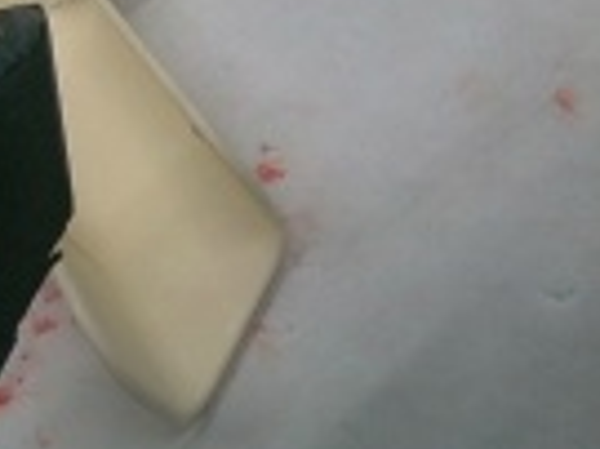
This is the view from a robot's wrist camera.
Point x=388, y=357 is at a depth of 13.2 centimeters.
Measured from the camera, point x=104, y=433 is 14.0 centimeters away.
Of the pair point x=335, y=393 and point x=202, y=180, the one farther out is point x=202, y=180.
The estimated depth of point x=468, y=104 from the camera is 14.4 centimeters.
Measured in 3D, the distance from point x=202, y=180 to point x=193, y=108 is 1.2 centimeters.
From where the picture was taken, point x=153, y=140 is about 15.9 centimeters away.
